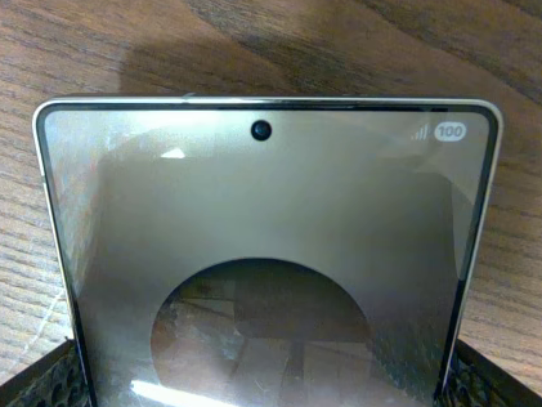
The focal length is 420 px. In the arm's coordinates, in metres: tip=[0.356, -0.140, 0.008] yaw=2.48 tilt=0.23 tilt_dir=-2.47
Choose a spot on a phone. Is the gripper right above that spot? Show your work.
Phone: pixel (268, 219)
Where the gripper would land: (251, 368)
Gap right in the picture ~ 0.002 m
Gap up in the picture ~ 0.036 m
Picture right, in the arm's axes = (cos(yaw), sin(yaw)) = (cos(2.48), sin(2.48)) = (-0.789, 0.614)
Picture up, in the arm's axes = (-sin(yaw), cos(yaw)) = (-0.614, -0.789)
Move = gap right * picture right + gap up * picture up = 0.002 * (-0.789, 0.614) + 0.036 * (-0.614, -0.789) = (-0.024, -0.027) m
Target = tip + move = (0.356, -0.140) + (-0.024, -0.027) = (0.332, -0.167) m
Length of the move = sqrt((-0.024)**2 + (-0.027)**2) = 0.036 m
Lined up (within 0.02 m)? 0.036 >= 0.02, so no
